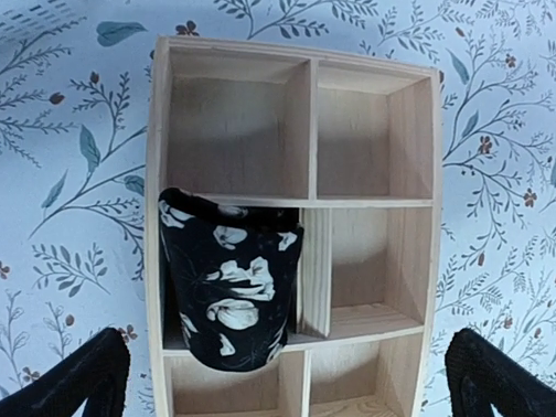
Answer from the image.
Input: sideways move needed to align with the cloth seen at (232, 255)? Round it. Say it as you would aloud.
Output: two centimetres to the left
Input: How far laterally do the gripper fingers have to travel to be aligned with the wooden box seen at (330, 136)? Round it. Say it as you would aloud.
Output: three centimetres to the right
